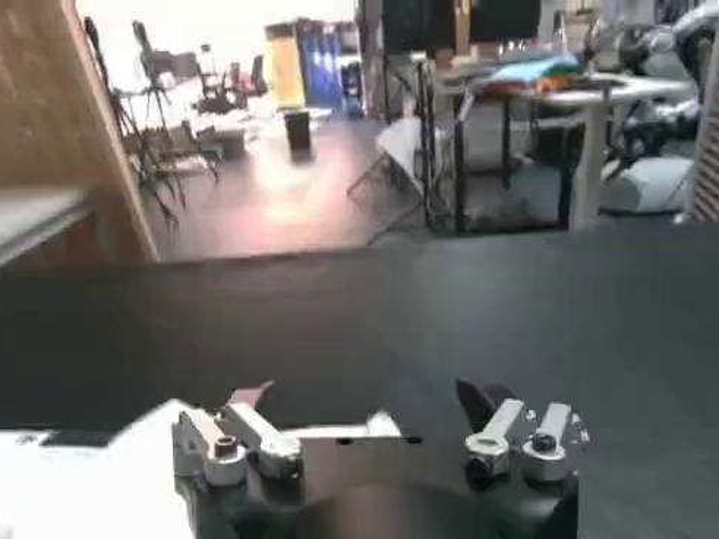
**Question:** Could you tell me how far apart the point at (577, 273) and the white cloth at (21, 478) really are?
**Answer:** Roughly 48.8 centimeters

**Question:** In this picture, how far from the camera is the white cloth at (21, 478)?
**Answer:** Roughly 27.3 centimeters

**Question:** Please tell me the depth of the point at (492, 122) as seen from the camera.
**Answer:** Roughly 386.0 centimeters

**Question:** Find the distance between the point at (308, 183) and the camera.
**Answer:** Roughly 390.4 centimeters

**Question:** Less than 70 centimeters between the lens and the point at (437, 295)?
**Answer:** Yes

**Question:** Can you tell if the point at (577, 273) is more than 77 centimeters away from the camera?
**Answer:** No

